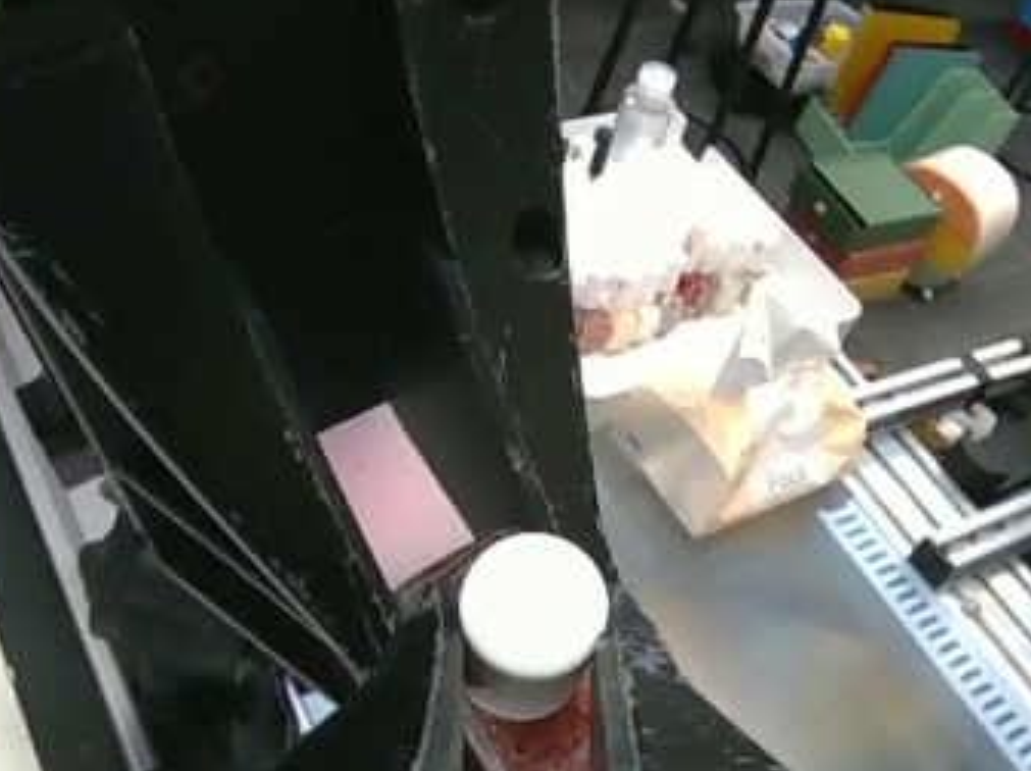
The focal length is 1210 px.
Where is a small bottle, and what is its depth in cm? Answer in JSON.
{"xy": [643, 120], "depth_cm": 91.7}
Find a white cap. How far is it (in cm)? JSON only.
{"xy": [533, 601], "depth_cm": 13.2}
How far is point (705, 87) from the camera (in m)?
2.656
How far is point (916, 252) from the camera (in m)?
2.390
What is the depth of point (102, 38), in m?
0.122
